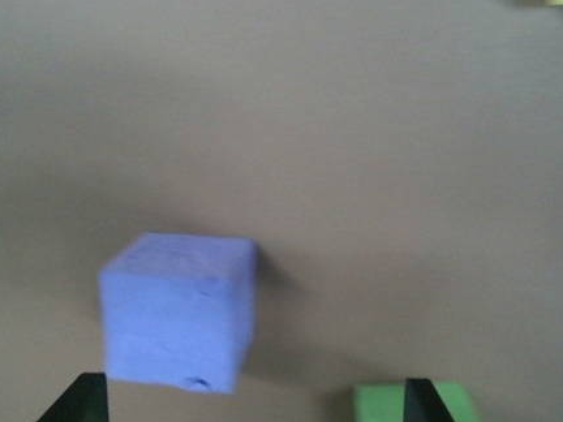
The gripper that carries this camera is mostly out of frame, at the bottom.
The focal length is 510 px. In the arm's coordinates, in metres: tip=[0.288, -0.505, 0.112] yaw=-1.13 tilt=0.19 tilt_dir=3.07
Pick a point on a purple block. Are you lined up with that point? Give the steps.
Purple block: at (175, 292)
Spot straight below the gripper: (289, 270)
Offset right in the picture ≈ -0.045 m
Offset up in the picture ≈ 0.011 m, ignoring height (the point only appears below the landing spot because of the viewpoint)
Picture right, in the arm's axes = (cos(yaw), sin(yaw)) = (cos(-1.13), sin(-1.13)) = (0.427, -0.904)
Picture up, in the arm's axes = (-sin(yaw), cos(yaw)) = (0.904, 0.427)
Move = offset right × picture right + offset up × picture up = -0.045 × (0.427, -0.904) + 0.011 × (0.904, 0.427) = (-0.009, 0.045) m
Goal = tip + move = (0.288, -0.505) + (-0.009, 0.045) = (0.279, -0.460) m
Length of the move = √((-0.009)² + 0.045²) = 0.046 m
Lined up (within 0.02 m)? 0.046 ≥ 0.02, so no
